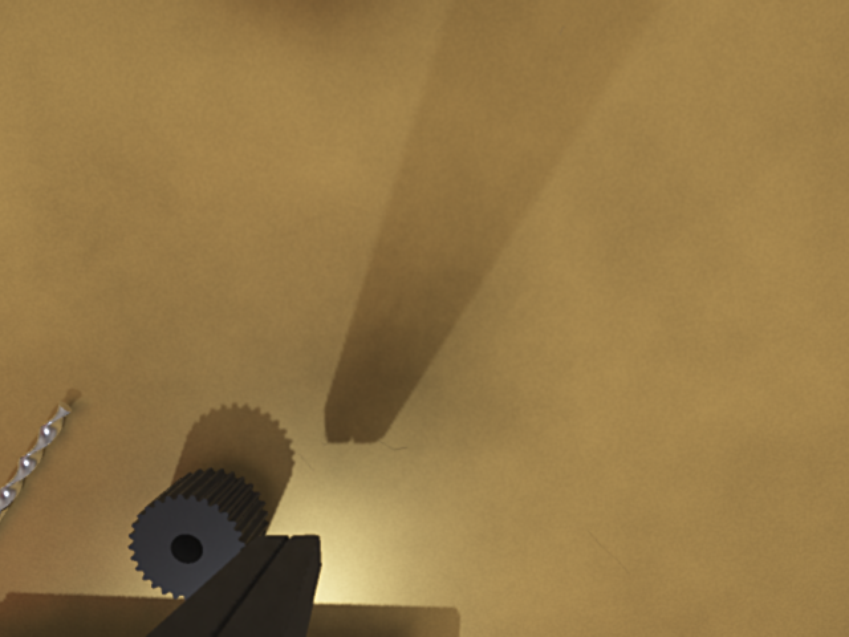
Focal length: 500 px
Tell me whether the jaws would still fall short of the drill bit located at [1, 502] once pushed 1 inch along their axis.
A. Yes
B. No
B
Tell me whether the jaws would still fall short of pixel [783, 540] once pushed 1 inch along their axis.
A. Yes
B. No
B
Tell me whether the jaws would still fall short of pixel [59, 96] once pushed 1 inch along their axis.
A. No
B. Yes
A
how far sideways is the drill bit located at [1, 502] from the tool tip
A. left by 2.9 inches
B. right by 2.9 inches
A
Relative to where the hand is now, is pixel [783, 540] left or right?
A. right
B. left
A
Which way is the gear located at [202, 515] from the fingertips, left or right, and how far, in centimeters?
left by 2.0 centimeters
